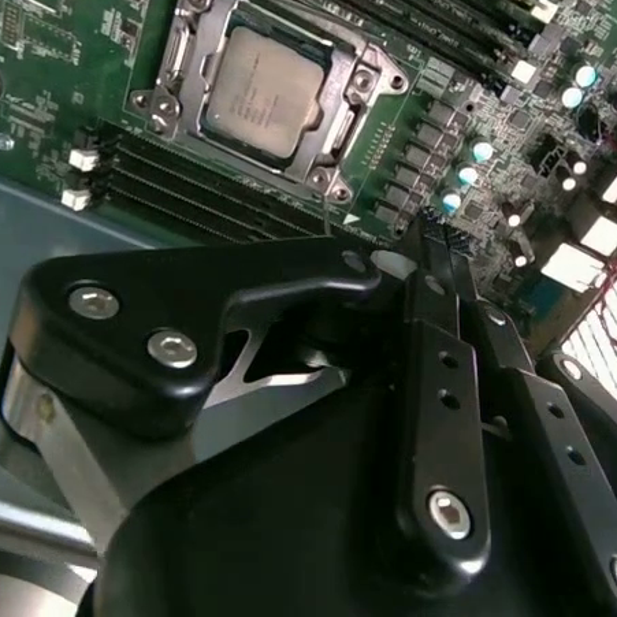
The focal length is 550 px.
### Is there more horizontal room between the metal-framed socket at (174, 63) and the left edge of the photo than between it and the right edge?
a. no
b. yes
a

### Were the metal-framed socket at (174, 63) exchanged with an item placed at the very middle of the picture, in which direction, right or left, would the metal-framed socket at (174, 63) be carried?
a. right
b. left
a

